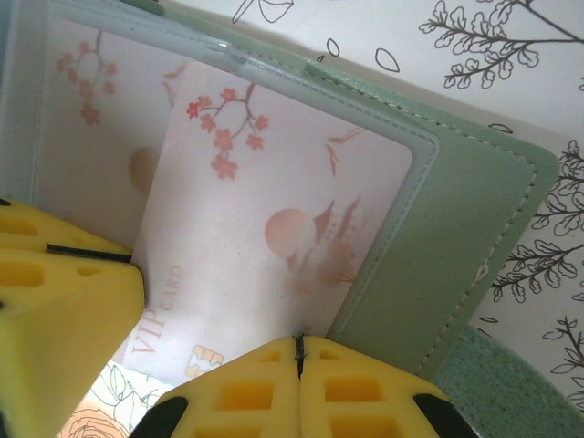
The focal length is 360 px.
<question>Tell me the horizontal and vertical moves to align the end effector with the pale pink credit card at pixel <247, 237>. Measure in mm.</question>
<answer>left by 13 mm and up by 30 mm</answer>
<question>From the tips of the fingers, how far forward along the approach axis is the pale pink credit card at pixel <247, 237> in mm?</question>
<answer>9 mm</answer>
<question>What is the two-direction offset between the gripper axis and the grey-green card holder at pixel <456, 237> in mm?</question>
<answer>right by 35 mm and up by 34 mm</answer>
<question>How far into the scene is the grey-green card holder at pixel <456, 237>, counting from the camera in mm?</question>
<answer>79 mm</answer>
